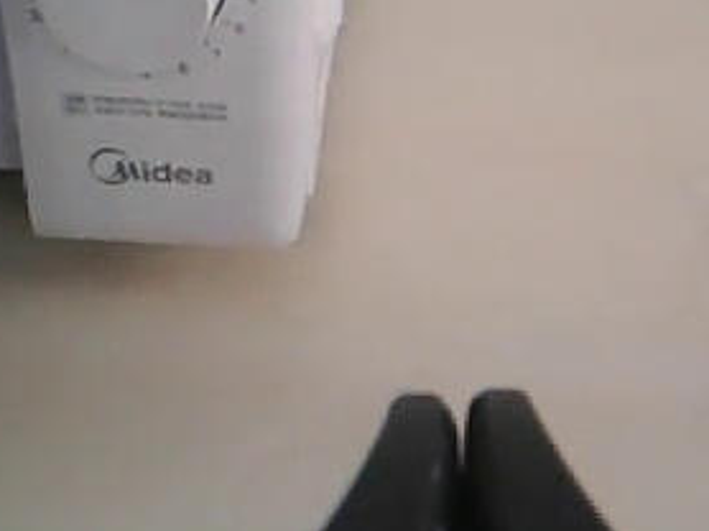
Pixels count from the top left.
i need the depth for the spot at column 633, row 141
47.6 centimetres

The spot at column 422, row 473 is how far from the camera?
10.0 centimetres

Looking at this photo, would you say the spot at column 470, row 274 is nearer to the camera than the spot at column 42, row 77? Yes or no?
no

Is the spot at column 269, row 399 set back farther from the camera than the spot at column 656, row 231? Yes or no?
no

How far is the spot at column 108, row 31 from where the picture was taken?
32.8 centimetres

what is distance between the spot at column 108, row 31 and the spot at column 422, row 473
25.0 centimetres

How far would I have to move to get from the spot at column 42, row 77 to the spot at column 269, row 399 in a straight line?
11.1 centimetres

